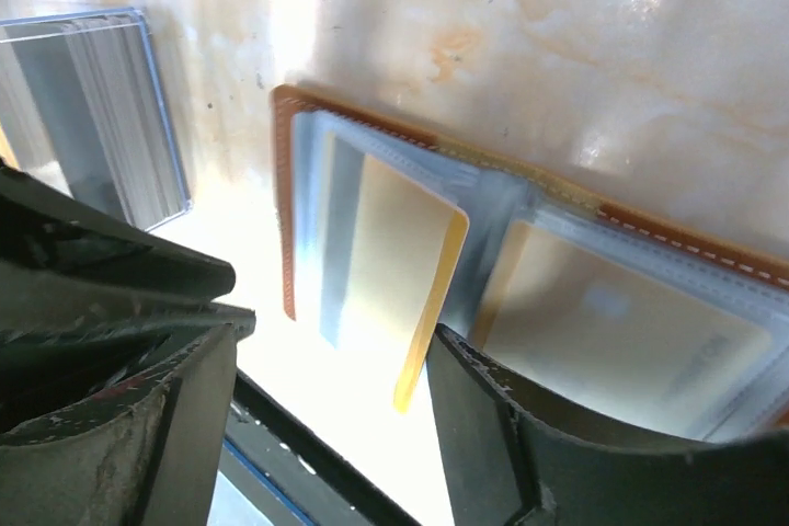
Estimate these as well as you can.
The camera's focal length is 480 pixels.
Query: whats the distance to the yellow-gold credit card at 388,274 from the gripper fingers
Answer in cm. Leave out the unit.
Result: 2.5
